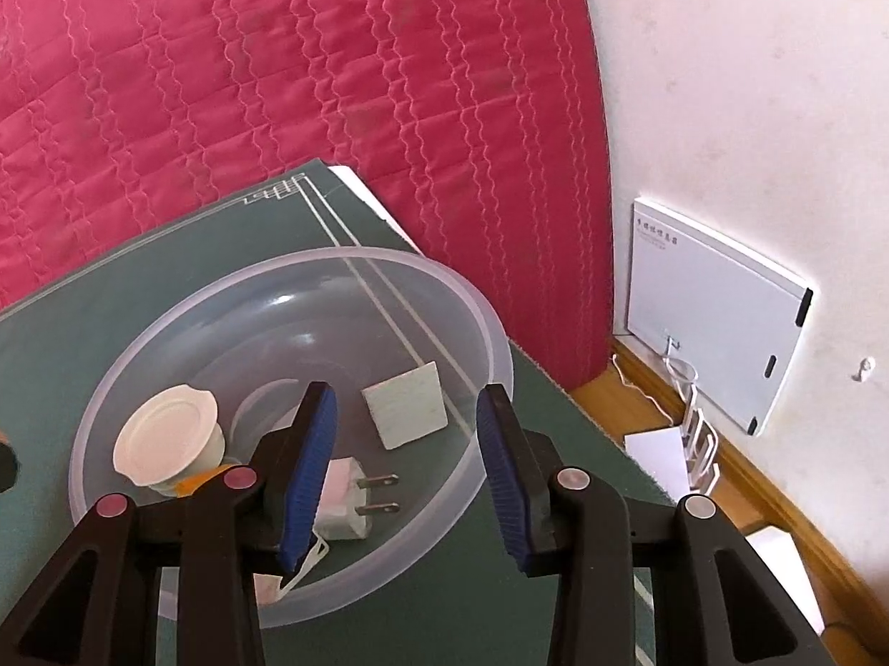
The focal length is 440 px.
A grasp on the white square tile requires a jaw opening of about 0.03 m.
In the real scene, the bowl located at (473,309) and the white flat box located at (716,309) are separated by 0.66 m, point to point.
The photo places the white plug at a depth of 0.15 m.
The white flat box is at a depth of 0.62 m.
The bowl appears at a camera distance of 0.20 m.
